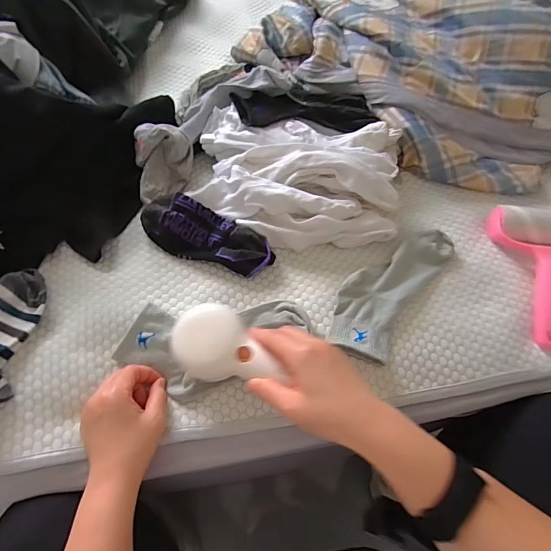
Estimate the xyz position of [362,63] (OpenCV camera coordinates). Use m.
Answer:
(0.140, -0.342, 0.617)

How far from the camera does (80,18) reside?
22.84 inches

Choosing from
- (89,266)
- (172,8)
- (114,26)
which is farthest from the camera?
(172,8)

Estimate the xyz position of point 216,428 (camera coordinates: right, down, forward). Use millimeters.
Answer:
(-63, 165, 413)

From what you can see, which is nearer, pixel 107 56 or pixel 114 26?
pixel 107 56

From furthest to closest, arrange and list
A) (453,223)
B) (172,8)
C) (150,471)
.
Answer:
1. (172,8)
2. (453,223)
3. (150,471)

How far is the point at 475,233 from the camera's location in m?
0.551

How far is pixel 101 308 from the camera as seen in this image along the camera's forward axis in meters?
0.463

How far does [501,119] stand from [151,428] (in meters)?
0.654

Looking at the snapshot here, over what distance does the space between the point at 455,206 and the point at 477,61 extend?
244 mm

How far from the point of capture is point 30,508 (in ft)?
1.254

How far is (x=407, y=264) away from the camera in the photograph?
1.640 ft

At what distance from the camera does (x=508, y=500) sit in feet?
0.979

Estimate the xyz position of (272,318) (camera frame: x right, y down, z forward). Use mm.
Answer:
(-4, 52, 460)

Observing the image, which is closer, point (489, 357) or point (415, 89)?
point (489, 357)

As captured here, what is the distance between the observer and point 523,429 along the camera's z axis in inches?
18.86

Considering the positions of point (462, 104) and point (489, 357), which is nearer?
point (489, 357)

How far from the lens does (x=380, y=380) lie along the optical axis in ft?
1.465

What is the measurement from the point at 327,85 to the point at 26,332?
0.584 m

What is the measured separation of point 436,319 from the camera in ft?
1.571

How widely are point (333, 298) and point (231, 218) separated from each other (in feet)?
0.575

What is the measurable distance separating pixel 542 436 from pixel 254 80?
0.629 meters

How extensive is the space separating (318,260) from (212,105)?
0.297 metres
